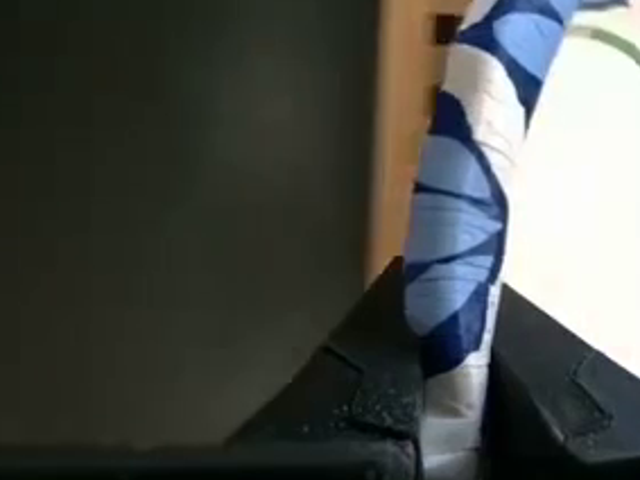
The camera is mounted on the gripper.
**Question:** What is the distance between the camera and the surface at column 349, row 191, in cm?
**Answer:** Around 27.6 cm.

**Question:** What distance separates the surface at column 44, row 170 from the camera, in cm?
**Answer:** 28.3 cm from the camera.

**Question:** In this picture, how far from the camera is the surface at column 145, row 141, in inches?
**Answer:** Its depth is about 11.0 in.

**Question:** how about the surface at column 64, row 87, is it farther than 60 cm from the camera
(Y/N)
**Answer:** N

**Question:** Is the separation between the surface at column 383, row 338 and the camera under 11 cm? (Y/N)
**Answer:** Y

